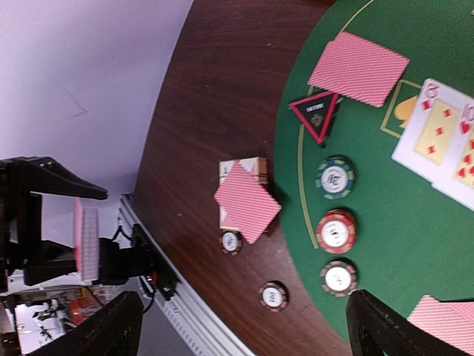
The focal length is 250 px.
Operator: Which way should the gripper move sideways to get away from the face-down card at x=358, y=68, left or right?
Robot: Left.
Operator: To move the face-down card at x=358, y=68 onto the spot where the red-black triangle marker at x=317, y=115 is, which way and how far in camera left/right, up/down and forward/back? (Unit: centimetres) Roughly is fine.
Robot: Left by 4 centimetres, down by 5 centimetres, forward by 3 centimetres.
